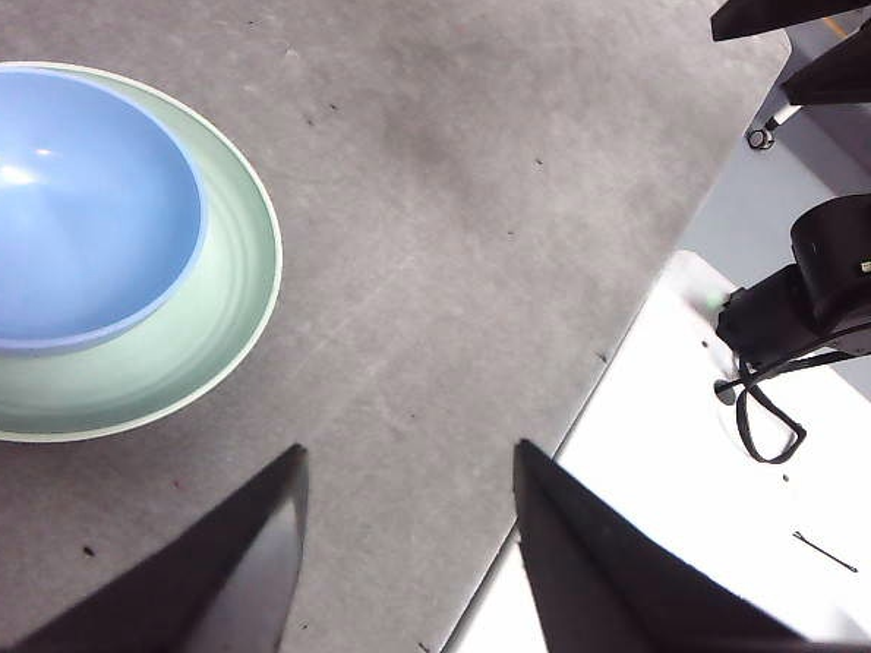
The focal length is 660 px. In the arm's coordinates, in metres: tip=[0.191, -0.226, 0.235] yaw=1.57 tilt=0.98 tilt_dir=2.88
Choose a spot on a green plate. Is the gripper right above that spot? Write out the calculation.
Green plate: at (111, 388)
Spot straight below the gripper: (243, 619)
Offset right in the image: about -0.073 m
Offset up in the image: about 0.087 m
Image right, in the arm's axes = (cos(yaw), sin(yaw)) = (cos(1.57), sin(1.57)) = (0.001, 1.000)
Image up, in the arm's axes = (-sin(yaw), cos(yaw)) = (-1.000, 0.001)
Move = offset right * image right + offset up * image up = -0.073 * (0.001, 1.000) + 0.087 * (-1.000, 0.001) = (-0.087, -0.073) m
Goal = tip + move = (0.191, -0.226) + (-0.087, -0.073) = (0.104, -0.299) m
Length of the move = sqrt((-0.087)^2 + (-0.073)^2) = 0.114 m
Lined up (within 0.02 m)? 0.114 >= 0.02, so no
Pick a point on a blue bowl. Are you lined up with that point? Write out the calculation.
Blue bowl: at (72, 210)
Spot straight below the gripper: (243, 619)
Offset right in the image: about -0.109 m
Offset up in the image: about 0.171 m
Image right, in the arm's axes = (cos(yaw), sin(yaw)) = (cos(1.57), sin(1.57)) = (0.001, 1.000)
Image up, in the arm's axes = (-sin(yaw), cos(yaw)) = (-1.000, 0.001)
Move = offset right * image right + offset up * image up = -0.109 * (0.001, 1.000) + 0.171 * (-1.000, 0.001) = (-0.171, -0.109) m
Goal = tip + move = (0.191, -0.226) + (-0.171, -0.109) = (0.020, -0.335) m
Length of the move = sqrt((-0.171)^2 + (-0.109)^2) = 0.203 m
Lined up (within 0.02 m)? 0.203 >= 0.02, so no
